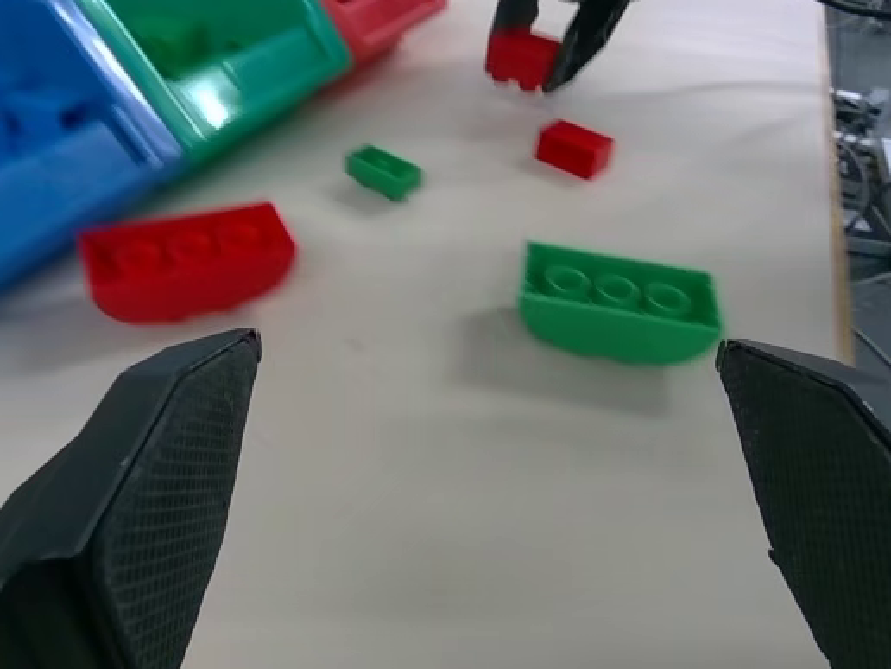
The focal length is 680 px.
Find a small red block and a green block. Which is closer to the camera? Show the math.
Small red block: at (520, 56), depth ≈ 36.4 cm
Green block: at (620, 310), depth ≈ 21.0 cm
Comparison: 21.0 < 36.4
Closer to the camera: green block
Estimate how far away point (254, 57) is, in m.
0.283
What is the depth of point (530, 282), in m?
0.222
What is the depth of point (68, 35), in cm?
21.9
